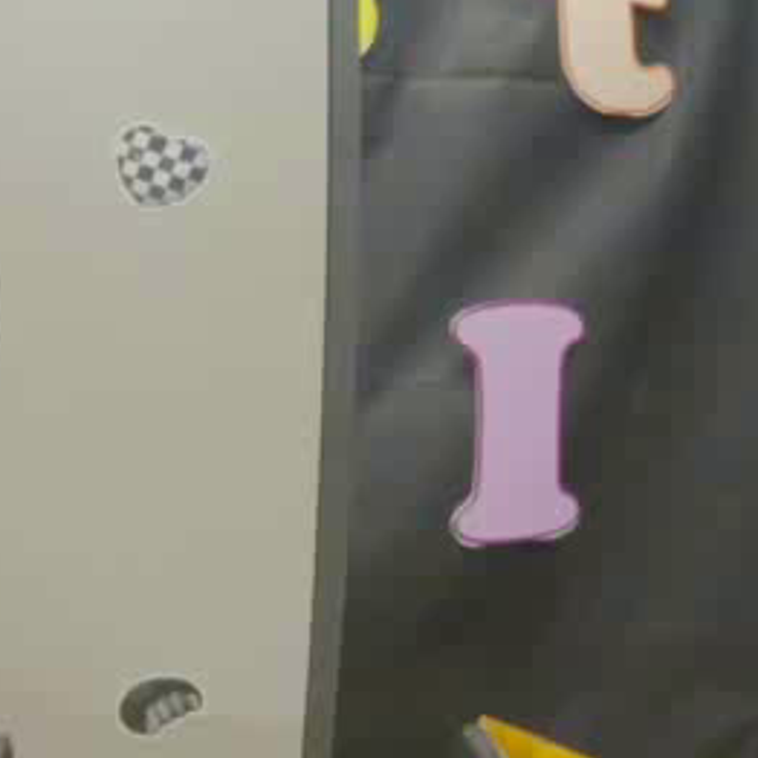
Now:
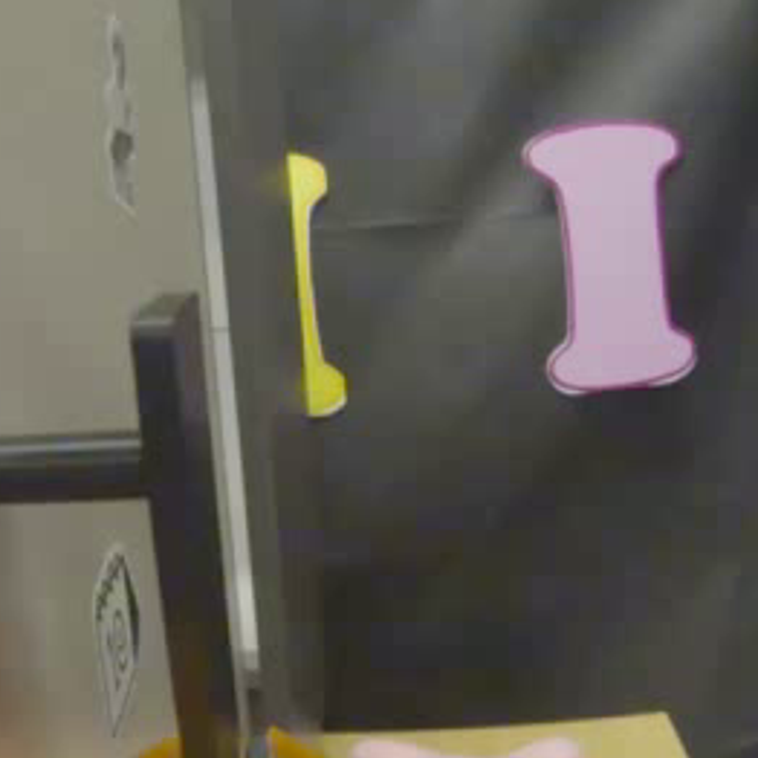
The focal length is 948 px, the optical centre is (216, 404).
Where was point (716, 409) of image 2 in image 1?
[589, 562]
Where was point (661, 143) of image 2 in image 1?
[569, 323]
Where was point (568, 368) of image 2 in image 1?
[469, 523]
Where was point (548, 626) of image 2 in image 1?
[419, 754]
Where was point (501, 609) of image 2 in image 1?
[378, 738]
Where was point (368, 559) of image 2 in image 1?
hidden
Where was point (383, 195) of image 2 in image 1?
hidden
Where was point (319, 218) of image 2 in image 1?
hidden
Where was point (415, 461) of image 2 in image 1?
hidden
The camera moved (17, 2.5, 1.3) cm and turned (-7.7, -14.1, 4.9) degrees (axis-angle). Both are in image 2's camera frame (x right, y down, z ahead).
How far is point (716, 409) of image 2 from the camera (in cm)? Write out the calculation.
Same point in image 1: (589, 562)
Lens distortion: too large to triangulate
Estimated depth ~ 95.9 cm
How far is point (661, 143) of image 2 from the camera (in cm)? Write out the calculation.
Same point in image 1: (569, 323)
Lens distortion: too large to triangulate
Estimated depth ~ 89.8 cm
